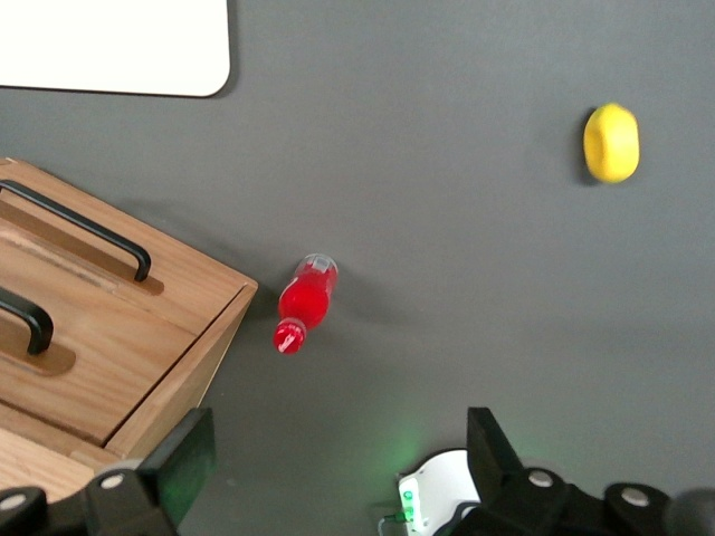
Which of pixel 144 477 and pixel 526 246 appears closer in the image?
pixel 144 477

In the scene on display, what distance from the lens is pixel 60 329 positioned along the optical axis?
0.334m

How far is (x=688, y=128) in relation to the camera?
48.9 cm

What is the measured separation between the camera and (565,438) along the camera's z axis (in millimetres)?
644

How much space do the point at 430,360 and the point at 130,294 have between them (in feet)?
1.270

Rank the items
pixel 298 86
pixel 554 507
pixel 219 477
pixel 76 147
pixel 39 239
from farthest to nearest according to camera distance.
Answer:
pixel 219 477
pixel 76 147
pixel 298 86
pixel 39 239
pixel 554 507

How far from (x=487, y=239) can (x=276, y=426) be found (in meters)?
0.414

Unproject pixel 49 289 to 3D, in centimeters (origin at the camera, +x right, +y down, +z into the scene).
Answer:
(-26.7, 1.8, 36.3)

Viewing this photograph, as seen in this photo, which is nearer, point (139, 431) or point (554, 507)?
point (554, 507)

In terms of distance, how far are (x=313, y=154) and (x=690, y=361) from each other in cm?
58.5

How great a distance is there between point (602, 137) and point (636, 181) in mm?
98

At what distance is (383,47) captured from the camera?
0.470m

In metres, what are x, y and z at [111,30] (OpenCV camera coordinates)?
(-0.279, -0.264, 0.472)

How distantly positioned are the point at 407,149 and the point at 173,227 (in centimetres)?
31.1

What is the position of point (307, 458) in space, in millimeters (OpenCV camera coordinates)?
(-86, 298, 672)

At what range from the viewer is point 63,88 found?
496 mm

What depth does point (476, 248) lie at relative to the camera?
0.546m

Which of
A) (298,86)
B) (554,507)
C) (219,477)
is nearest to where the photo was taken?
(554,507)

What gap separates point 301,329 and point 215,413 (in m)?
0.340

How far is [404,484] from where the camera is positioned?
25.87 inches

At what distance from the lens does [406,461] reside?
668mm

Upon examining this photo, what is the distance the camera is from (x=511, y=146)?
1.647 ft

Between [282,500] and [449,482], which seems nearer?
[449,482]
